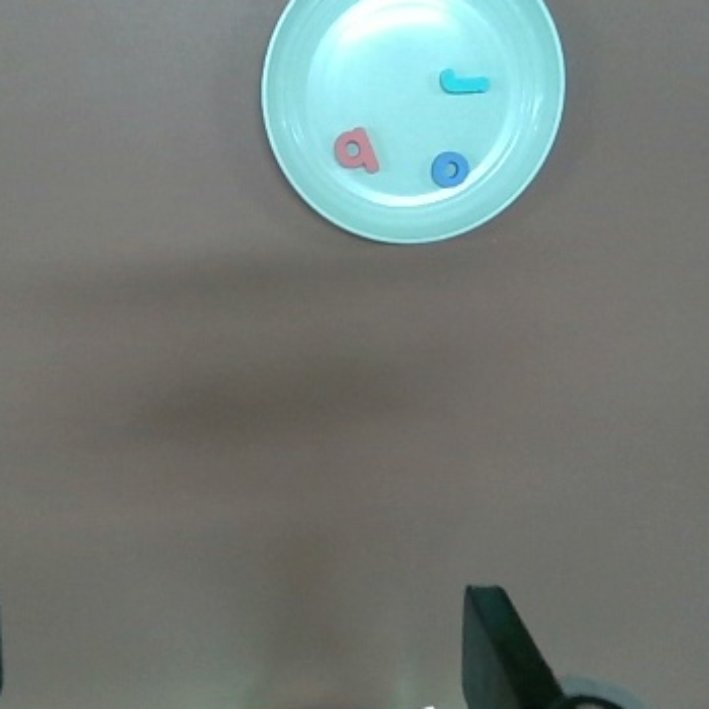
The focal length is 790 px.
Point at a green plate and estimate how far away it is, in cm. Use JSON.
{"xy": [414, 65], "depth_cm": 52.7}
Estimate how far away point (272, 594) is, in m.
0.643
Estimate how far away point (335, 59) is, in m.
0.524
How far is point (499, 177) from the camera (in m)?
0.537
